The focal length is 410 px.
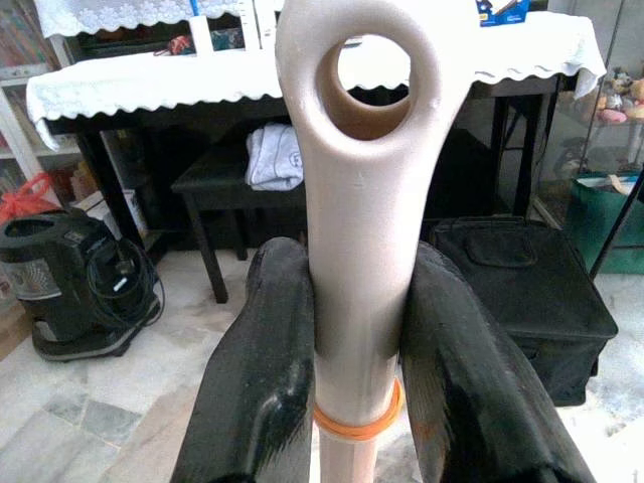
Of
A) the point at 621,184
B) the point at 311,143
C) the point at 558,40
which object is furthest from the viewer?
the point at 621,184

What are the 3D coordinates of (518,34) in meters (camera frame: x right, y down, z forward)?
(0.446, -0.480, 0.938)

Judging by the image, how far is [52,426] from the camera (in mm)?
1030

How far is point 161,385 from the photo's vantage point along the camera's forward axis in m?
1.09

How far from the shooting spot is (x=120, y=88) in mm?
1090

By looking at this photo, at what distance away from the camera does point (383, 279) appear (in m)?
0.07

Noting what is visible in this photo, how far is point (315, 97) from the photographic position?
0.208ft

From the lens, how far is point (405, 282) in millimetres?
79

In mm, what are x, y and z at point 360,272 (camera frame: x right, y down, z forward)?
(6, 6, 74)

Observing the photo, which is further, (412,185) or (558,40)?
(558,40)

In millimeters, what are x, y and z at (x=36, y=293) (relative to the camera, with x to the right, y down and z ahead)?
(-810, 149, 1107)

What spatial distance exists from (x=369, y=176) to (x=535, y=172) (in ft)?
4.35

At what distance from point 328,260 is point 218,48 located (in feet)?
4.23

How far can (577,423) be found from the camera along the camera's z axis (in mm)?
903

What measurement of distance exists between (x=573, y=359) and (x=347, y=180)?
989 mm

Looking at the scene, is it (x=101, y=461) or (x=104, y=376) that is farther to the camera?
(x=104, y=376)

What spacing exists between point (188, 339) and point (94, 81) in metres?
0.78

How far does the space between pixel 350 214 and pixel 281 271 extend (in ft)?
0.07

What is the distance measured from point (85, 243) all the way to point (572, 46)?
1.34m

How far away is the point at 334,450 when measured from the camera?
0.11 meters

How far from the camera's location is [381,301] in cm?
7.8

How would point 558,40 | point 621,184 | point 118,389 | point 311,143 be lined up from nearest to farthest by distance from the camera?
point 311,143, point 558,40, point 118,389, point 621,184
